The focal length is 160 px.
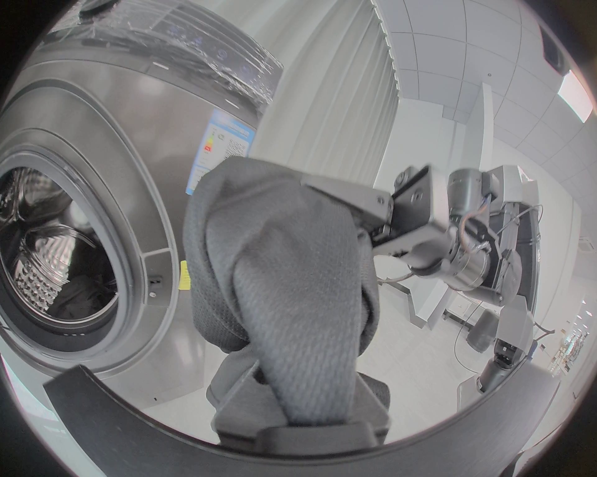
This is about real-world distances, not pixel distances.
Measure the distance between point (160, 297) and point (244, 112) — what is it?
29.8 cm

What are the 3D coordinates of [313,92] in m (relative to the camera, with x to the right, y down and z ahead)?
(0.086, -0.795, 0.693)

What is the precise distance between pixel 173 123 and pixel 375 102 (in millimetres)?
1942

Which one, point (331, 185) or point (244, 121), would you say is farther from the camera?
point (244, 121)

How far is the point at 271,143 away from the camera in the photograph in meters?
0.746

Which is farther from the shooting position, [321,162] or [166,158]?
[321,162]

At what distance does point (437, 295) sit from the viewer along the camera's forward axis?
1217 millimetres

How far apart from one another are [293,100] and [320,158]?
1.345 ft

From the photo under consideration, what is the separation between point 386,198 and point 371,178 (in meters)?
2.328

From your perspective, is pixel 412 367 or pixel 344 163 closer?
pixel 412 367

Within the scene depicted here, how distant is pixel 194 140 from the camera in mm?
151

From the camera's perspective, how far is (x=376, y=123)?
1454mm

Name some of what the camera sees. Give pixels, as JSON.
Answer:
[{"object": "garment", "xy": [279, 274]}]

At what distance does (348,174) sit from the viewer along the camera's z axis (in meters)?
1.434

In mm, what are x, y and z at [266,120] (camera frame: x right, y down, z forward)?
(-158, -592, 692)

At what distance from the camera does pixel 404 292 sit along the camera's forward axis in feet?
6.876

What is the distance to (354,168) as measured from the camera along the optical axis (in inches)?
58.83

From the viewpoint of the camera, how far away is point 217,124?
0.529 ft
